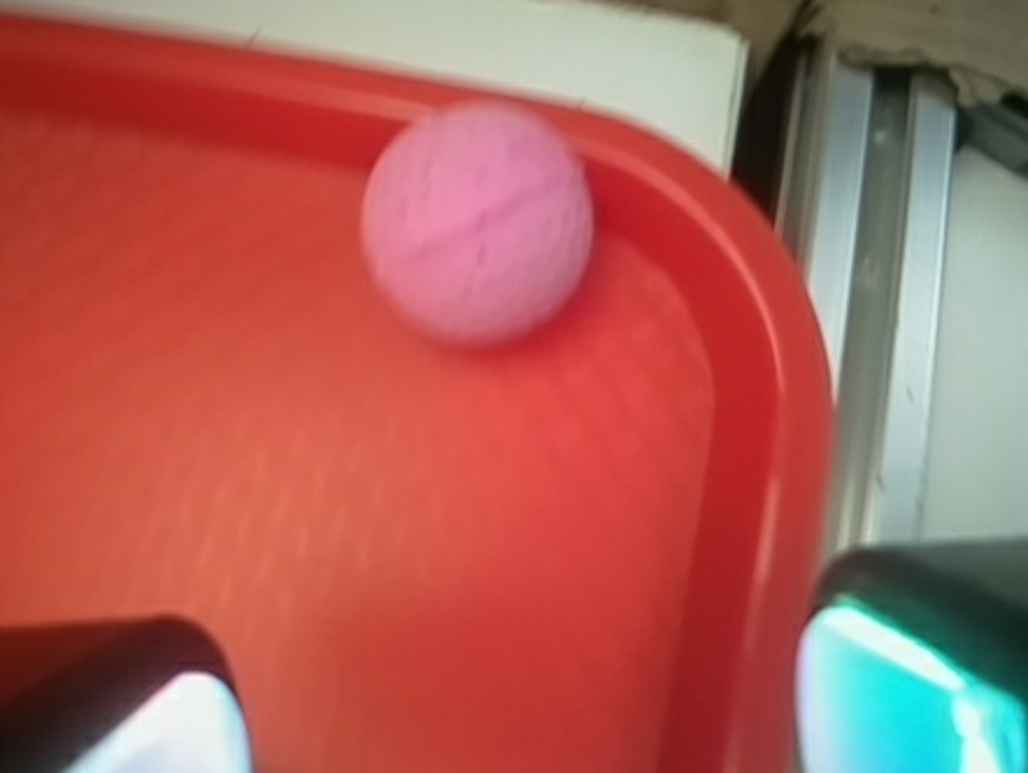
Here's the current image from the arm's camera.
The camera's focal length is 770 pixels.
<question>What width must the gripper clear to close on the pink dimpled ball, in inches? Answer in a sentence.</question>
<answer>I'd estimate 1.5 inches.</answer>
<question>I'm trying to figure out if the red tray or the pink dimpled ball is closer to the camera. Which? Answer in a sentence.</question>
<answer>The nearer one is the pink dimpled ball.</answer>
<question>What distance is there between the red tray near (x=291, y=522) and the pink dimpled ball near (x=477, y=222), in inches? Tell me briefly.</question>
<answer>Just about 2.8 inches.</answer>
